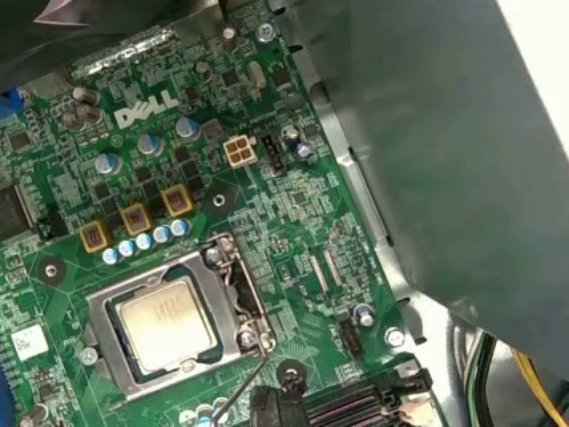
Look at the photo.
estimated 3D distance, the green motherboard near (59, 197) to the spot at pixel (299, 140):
10.1 cm
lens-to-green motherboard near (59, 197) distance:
21.0 cm
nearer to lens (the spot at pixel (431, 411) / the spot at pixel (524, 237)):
the spot at pixel (524, 237)
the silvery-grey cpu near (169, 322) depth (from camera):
20.6 cm
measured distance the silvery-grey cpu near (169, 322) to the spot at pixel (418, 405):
9.8 cm
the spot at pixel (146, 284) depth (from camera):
20.6 cm
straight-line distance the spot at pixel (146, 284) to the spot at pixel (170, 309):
1.4 cm
